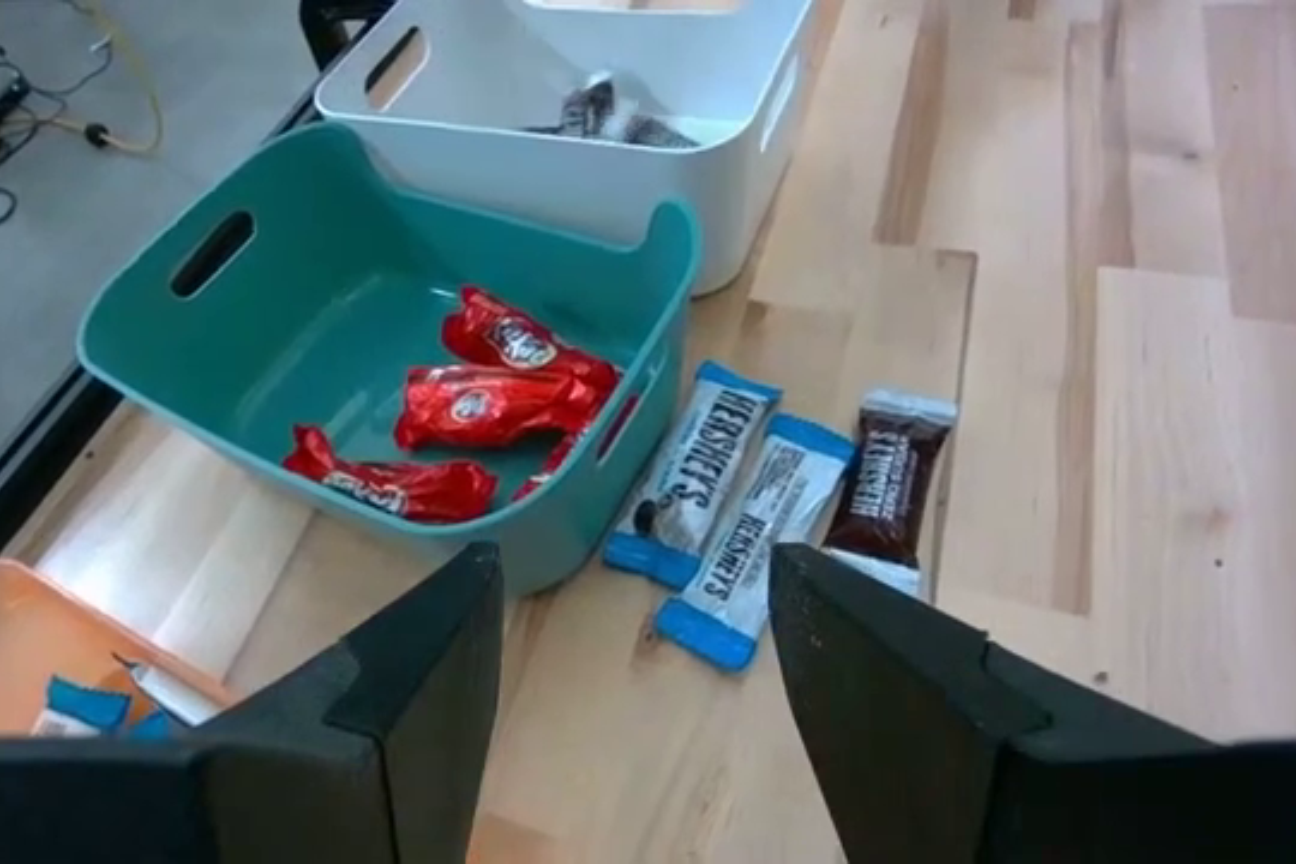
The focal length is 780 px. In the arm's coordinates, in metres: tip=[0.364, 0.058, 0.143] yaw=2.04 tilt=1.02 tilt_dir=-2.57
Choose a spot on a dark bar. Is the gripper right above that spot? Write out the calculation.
Dark bar: pixel (896, 469)
Spot straight below the gripper: (689, 817)
Error right in the image ≈ 0.081 m
Error up in the image ≈ 0.102 m
Image right, in the arm's axes = (cos(yaw), sin(yaw)) = (cos(2.04), sin(2.04)) = (-0.452, 0.892)
Image up, in the arm's axes = (-sin(yaw), cos(yaw)) = (-0.892, -0.452)
Move = error right * image right + error up * image up = 0.081 * (-0.452, 0.892) + 0.102 * (-0.892, -0.452) = (-0.128, 0.026) m
Target = tip + move = (0.364, 0.058) + (-0.128, 0.026) = (0.236, 0.084) m
Length of the move = sqrt((-0.128)^2 + 0.026^2) = 0.131 m
Lined up (within 0.02 m)? 0.131 >= 0.02, so no
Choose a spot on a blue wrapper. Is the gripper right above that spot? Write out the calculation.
Blue wrapper: pixel (109, 697)
Spot straight below the gripper: (689, 817)
Error right in the image ≈ -0.184 m
Error up in the image ≈ 0.039 m
Image right, in the arm's axes = (cos(yaw), sin(yaw)) = (cos(2.04), sin(2.04)) = (-0.452, 0.892)
Image up, in the arm's axes = (-sin(yaw), cos(yaw)) = (-0.892, -0.452)
Move = error right * image right + error up * image up = -0.184 * (-0.452, 0.892) + 0.039 * (-0.892, -0.452) = (0.048, -0.182) m
Target = tip + move = (0.364, 0.058) + (0.048, -0.182) = (0.412, -0.124) m
Length of the move = sqrt(0.048^2 + (-0.182)^2) = 0.188 m
Lined up (within 0.02 m)? 0.188 >= 0.02, so no
